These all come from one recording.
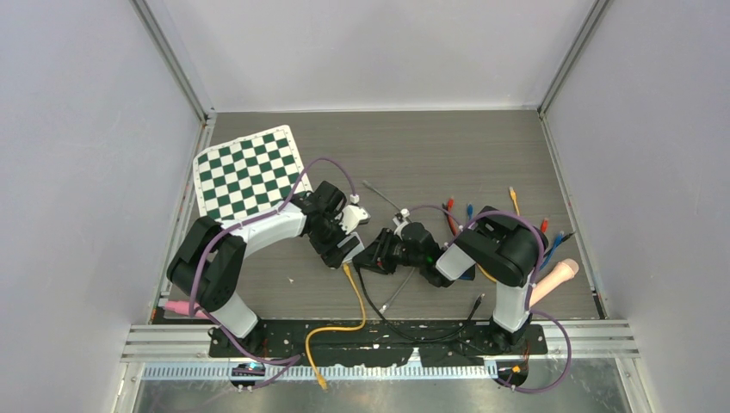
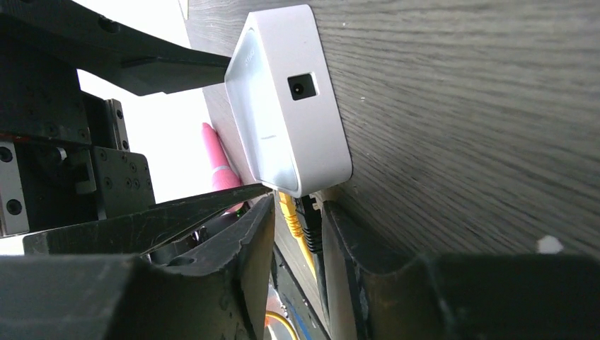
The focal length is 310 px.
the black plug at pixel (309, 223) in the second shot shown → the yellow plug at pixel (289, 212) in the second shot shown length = 2.2 centimetres
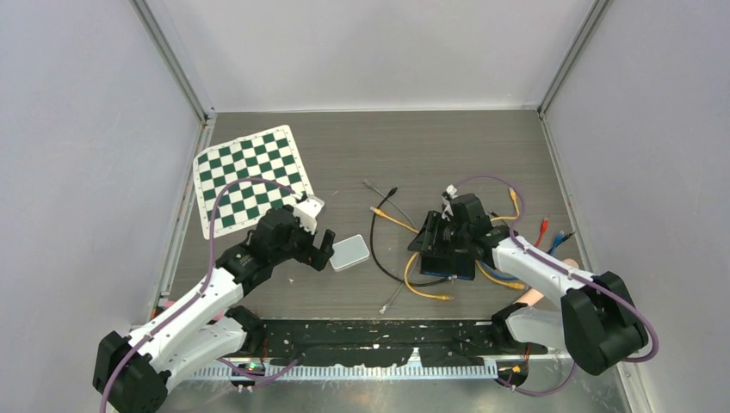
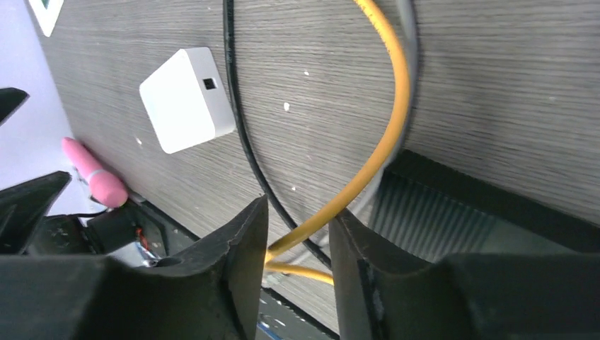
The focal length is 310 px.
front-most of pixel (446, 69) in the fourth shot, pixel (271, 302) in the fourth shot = pixel (446, 69) in the fourth shot
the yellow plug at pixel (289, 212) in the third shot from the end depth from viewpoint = 17.5 centimetres
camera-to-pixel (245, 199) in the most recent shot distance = 28.1 centimetres
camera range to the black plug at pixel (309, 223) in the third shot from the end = 15.6 centimetres
